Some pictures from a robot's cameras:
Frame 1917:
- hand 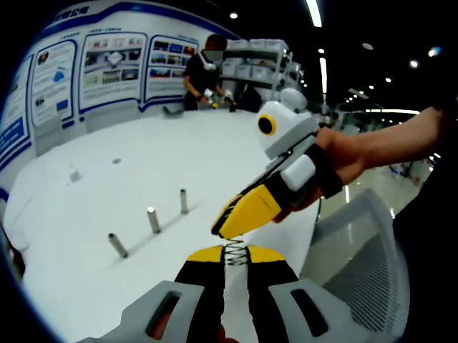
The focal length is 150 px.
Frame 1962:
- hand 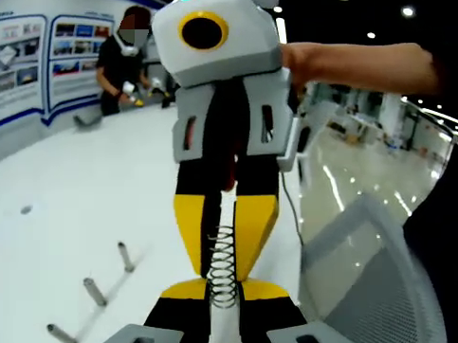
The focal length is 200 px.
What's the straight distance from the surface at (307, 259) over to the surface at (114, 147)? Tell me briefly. Roughly 71.5 cm.
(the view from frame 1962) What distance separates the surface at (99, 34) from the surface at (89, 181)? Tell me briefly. Close to 242.6 cm.
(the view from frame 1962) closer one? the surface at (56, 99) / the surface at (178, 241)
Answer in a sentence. The surface at (178, 241) is closest.
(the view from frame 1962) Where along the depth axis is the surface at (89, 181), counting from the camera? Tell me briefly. Estimated at 44.4 cm.
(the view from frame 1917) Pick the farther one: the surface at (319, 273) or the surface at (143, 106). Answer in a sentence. I think the surface at (143, 106).
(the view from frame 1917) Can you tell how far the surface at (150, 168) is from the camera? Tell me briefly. Looks like 41.2 cm.
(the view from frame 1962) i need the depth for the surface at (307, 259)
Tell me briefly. About 32.5 cm.
